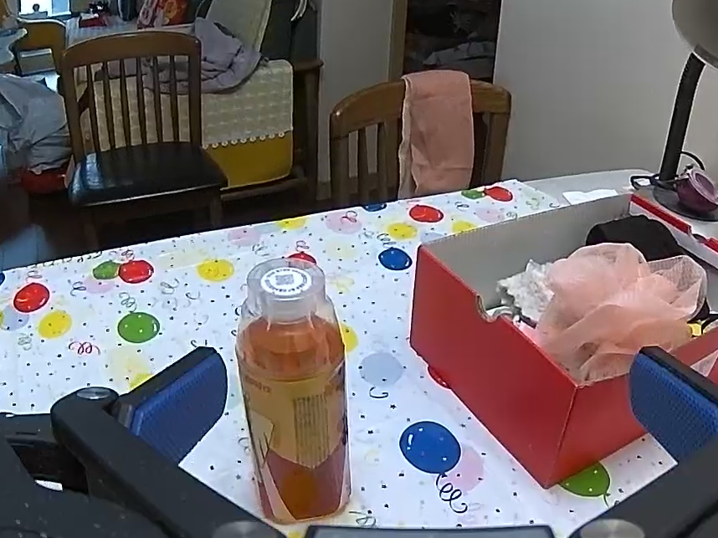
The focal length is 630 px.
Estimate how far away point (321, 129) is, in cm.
231.3
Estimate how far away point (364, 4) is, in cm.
222.6
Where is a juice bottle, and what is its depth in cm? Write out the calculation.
Pixel: (291, 391)
Opposite edges: (241, 392), (345, 387)
Span in the image = √((345 - 241)² + (392 - 387)²) = 104 px
Physical span ≈ 6.0 cm
Distance = focal length × physical span / span in the image = 630 × 6.0 / 104 = 36.3 cm
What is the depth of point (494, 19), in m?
3.723
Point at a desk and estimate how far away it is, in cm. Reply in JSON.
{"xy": [43, 332], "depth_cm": 52.2}
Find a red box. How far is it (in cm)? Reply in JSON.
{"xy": [503, 357], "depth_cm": 44.7}
